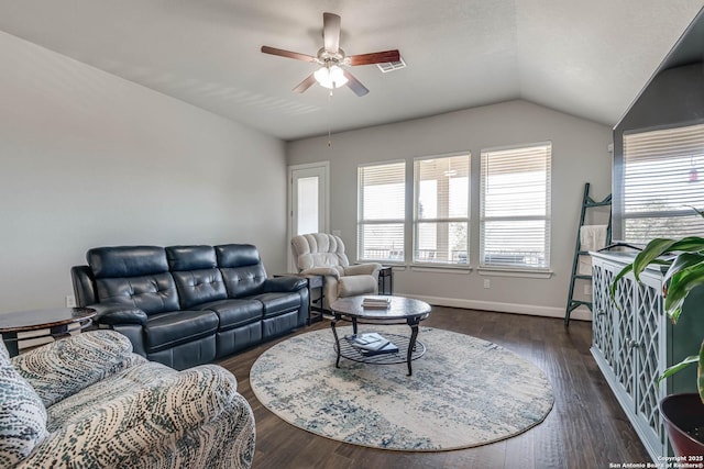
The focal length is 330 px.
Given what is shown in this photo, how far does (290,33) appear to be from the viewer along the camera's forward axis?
2811 millimetres

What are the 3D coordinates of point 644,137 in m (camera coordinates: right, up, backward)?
(1.83, 0.61, -2.06)

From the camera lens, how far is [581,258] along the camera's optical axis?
3.92 meters

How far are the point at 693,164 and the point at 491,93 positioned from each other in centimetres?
294

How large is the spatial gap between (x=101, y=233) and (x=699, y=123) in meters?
4.76

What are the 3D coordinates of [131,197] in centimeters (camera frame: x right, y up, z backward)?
(-255, 43, -379)

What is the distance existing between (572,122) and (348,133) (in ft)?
10.5

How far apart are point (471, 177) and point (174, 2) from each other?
12.5ft

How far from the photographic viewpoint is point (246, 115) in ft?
15.8

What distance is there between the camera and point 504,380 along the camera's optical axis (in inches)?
93.4

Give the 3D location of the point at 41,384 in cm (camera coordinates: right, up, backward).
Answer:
(-118, -57, -125)

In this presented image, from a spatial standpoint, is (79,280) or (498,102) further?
(498,102)

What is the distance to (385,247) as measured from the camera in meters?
5.32

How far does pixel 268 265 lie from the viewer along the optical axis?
5.70m

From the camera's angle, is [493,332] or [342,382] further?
[493,332]

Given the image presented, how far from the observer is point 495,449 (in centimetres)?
163

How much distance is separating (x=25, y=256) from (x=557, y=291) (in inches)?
225

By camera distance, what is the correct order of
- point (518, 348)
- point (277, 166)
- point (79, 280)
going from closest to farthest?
point (79, 280) < point (518, 348) < point (277, 166)

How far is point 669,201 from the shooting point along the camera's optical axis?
172cm

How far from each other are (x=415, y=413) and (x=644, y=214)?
1860 mm

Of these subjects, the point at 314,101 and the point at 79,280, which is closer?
the point at 79,280

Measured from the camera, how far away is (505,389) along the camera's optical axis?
224cm

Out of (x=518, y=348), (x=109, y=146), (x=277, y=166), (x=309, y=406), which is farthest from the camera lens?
(x=277, y=166)
